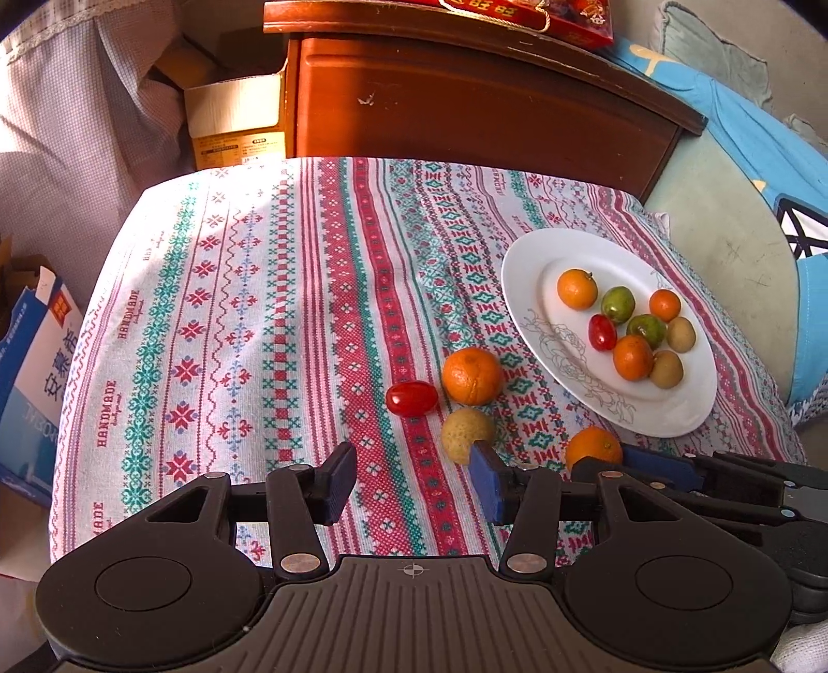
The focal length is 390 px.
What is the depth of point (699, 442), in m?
0.222
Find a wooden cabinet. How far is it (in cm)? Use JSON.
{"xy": [466, 104], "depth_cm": 30.2}
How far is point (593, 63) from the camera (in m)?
0.254
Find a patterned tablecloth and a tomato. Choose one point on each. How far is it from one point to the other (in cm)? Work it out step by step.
Patterned tablecloth: at (233, 310), depth ≈ 21.6 cm
Tomato: at (411, 398), depth ≈ 19.1 cm
Offset across the image ≈ 12.0 cm
Depth offset = 21.6 − 19.1 = 2.5 cm
Straight-line distance = √(offset across the image² + depth offset²) = √(12.0² + 2.5²) = 12.3 cm
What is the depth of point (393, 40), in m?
0.240
